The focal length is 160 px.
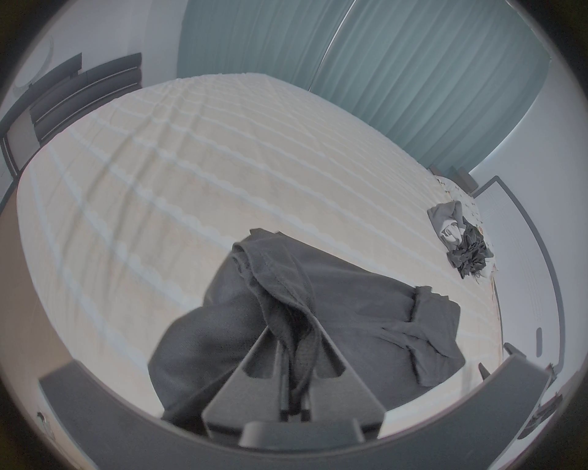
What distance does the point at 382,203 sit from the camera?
0.352 meters

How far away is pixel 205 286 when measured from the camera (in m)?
0.145

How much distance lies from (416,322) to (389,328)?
6.0 centimetres

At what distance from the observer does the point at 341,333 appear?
0.160 m

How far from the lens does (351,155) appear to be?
436 millimetres

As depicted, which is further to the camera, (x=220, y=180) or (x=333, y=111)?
(x=333, y=111)

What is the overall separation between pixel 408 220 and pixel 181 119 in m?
0.608

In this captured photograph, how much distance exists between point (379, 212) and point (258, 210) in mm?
265

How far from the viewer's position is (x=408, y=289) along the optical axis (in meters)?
0.218

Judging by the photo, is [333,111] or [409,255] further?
[333,111]

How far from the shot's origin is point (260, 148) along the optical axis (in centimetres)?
29.0

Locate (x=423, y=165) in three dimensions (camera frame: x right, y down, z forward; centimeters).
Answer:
(129.8, -70.3, 122.9)

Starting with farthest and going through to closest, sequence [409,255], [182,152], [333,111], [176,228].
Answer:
[333,111] → [409,255] → [182,152] → [176,228]

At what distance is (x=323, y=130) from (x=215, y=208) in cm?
46.5

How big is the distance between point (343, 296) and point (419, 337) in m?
0.158

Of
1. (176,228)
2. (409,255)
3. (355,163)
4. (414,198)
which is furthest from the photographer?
(414,198)

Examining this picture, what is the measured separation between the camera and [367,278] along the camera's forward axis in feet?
0.660

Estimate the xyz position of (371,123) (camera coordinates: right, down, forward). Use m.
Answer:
(0.682, -0.987, 1.130)

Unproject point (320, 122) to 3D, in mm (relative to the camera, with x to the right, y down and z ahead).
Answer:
(98, -417, 508)

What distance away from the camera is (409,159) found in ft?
2.735

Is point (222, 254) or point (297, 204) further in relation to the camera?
point (297, 204)

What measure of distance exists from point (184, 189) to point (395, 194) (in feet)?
1.670

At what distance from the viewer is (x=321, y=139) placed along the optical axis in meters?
0.415
